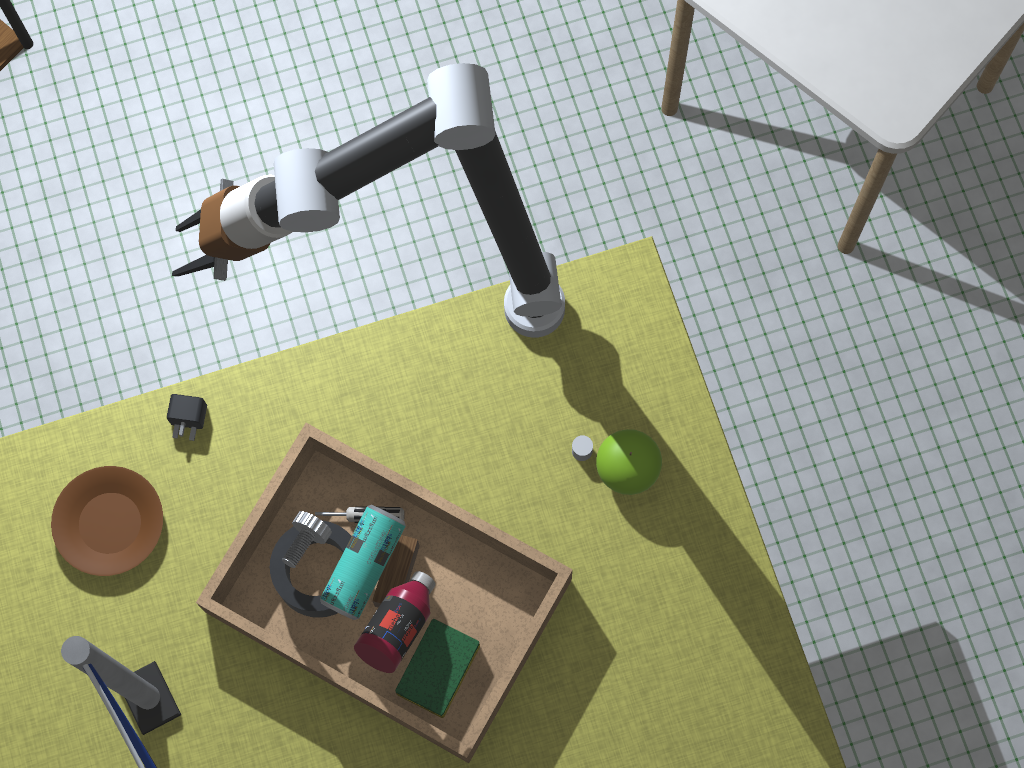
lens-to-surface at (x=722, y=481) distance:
2.50 m
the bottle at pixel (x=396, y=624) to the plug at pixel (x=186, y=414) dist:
0.40 m
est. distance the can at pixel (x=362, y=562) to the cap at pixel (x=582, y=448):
0.32 m
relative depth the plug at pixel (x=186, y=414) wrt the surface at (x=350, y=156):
0.57 m
